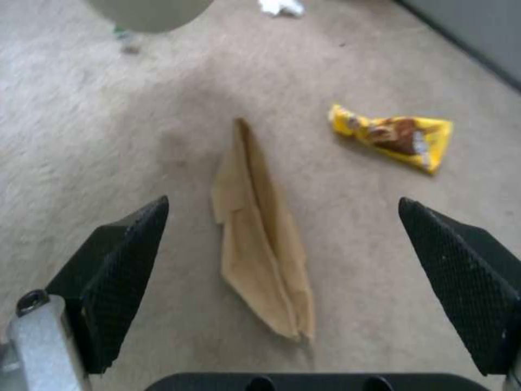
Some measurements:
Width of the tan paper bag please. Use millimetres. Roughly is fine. Around 86 mm, I'd say.
